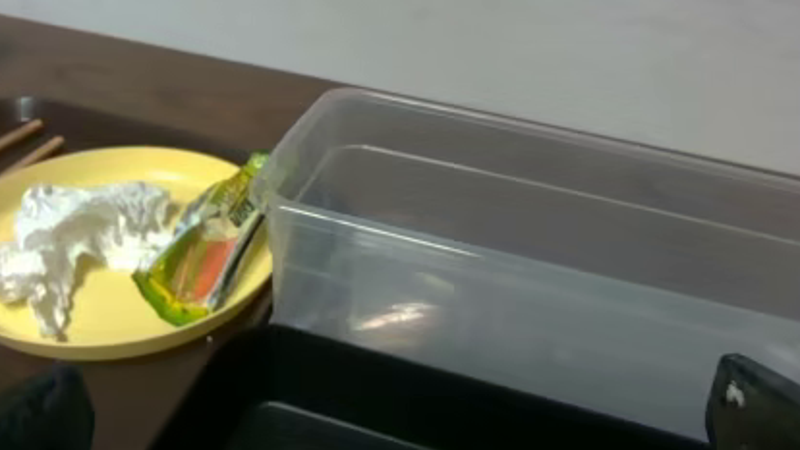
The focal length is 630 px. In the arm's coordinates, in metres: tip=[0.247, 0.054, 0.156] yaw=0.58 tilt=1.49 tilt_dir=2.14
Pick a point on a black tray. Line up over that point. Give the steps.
Black tray: pixel (325, 439)
Where the gripper would land: below the image
Error right in the image: about -0.013 m
Error up in the image: about 0.119 m
Image right, in the arm's axes = (cos(yaw), sin(yaw)) = (cos(0.58), sin(0.58)) = (0.836, 0.548)
Image up, in the arm's axes = (-sin(yaw), cos(yaw)) = (-0.548, 0.836)
Move = error right * image right + error up * image up = -0.013 * (0.836, 0.548) + 0.119 * (-0.548, 0.836) = (-0.076, 0.092) m
Target = tip + move = (0.247, 0.054) + (-0.076, 0.092) = (0.171, 0.146) m
Distance to move = sqrt((-0.076)^2 + 0.092^2) = 0.119 m
Lined up before moving (within 0.02 m)? 0.119 >= 0.02, so no
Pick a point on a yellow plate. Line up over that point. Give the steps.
Yellow plate: pixel (114, 331)
Where the gripper would land: below the image
Error right in the image: about -0.123 m
Error up in the image: about 0.169 m
Image right, in the arm's axes = (cos(yaw), sin(yaw)) = (cos(0.58), sin(0.58)) = (0.836, 0.548)
Image up, in the arm's axes = (-sin(yaw), cos(yaw)) = (-0.548, 0.836)
Move = error right * image right + error up * image up = -0.123 * (0.836, 0.548) + 0.169 * (-0.548, 0.836) = (-0.195, 0.074) m
Target = tip + move = (0.247, 0.054) + (-0.195, 0.074) = (0.052, 0.128) m
Distance to move = sqrt((-0.195)^2 + 0.074^2) = 0.209 m
Lined up before moving (within 0.02 m)? 0.209 >= 0.02, so no
